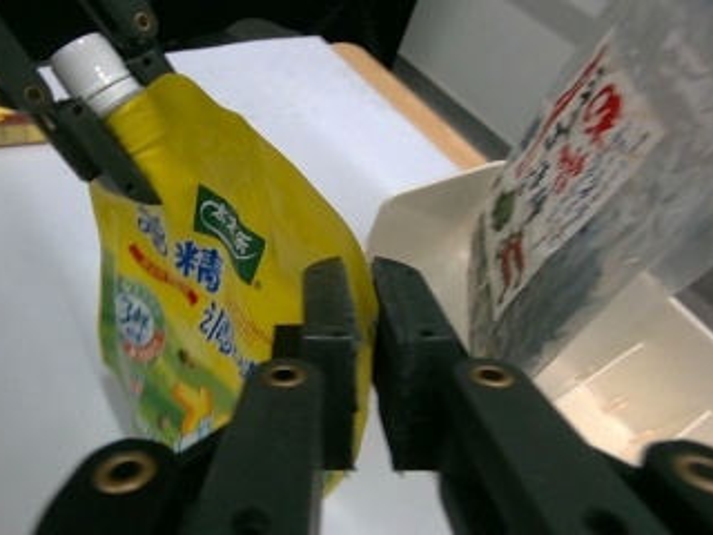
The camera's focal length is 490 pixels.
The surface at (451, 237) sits 38 centimeters from the camera.
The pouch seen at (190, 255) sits 16 centimeters from the camera.
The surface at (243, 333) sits 16 centimeters from the camera.
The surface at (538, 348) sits 23 centimeters from the camera.
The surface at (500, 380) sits 7 centimeters from the camera.
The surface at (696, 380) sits 30 centimeters from the camera.
